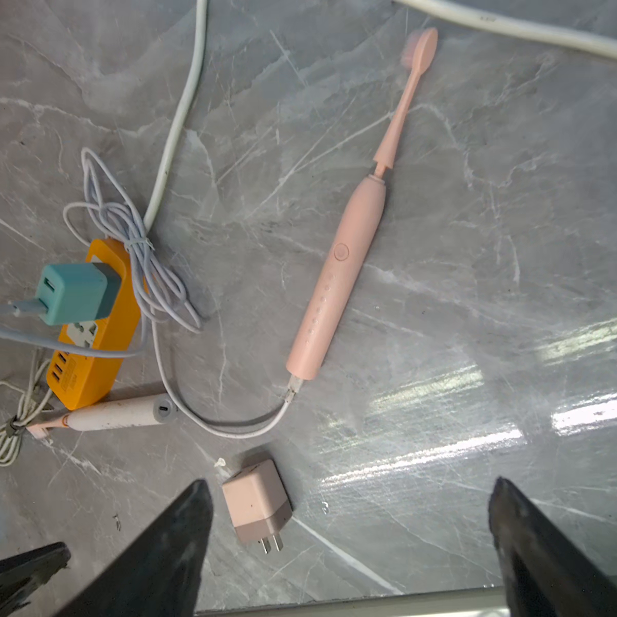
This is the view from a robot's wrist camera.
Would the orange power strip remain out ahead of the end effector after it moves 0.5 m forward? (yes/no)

No

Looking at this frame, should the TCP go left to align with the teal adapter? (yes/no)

Yes

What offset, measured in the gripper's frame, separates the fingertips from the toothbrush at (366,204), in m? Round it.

Right by 0.01 m, then up by 0.04 m, then forward by 0.16 m

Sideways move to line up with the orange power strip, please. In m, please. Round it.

Left by 0.26 m

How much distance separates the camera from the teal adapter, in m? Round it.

0.26 m

